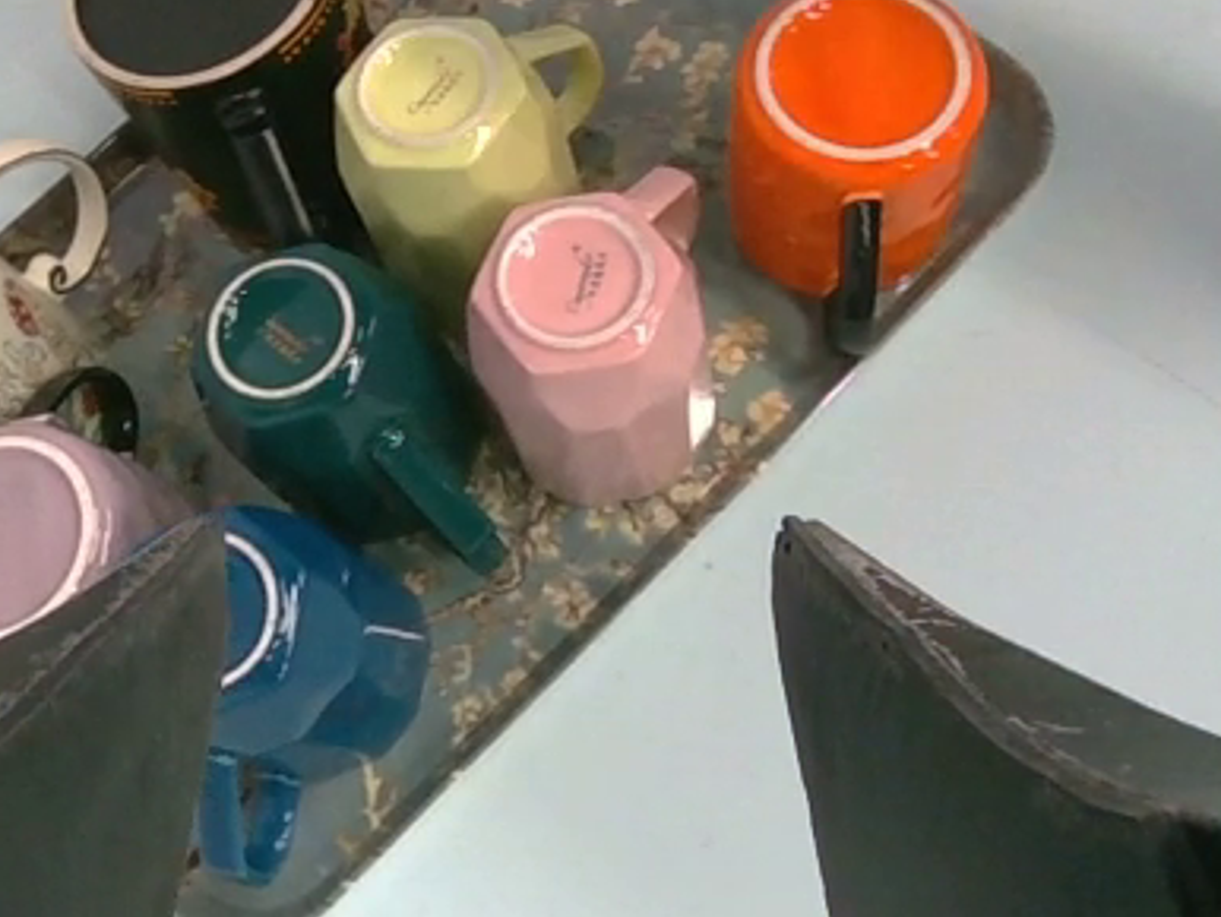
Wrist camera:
[request] Scanning the photo bottom row first and moving up, which gets encountered earlier, the dark mug at <219, 20> or the faceted pink mug at <583, 305>?
[reply] the faceted pink mug
[request] Compared with the faceted pink mug at <583, 305>, does the dark mug at <219, 20> have more room between it and the photo's bottom edge?
[reply] yes
[request] To list the dark mug at <219, 20> after the faceted pink mug at <583, 305> when naming things across the image from one edge to the other, which edge, left or right, do you begin at?
[reply] right
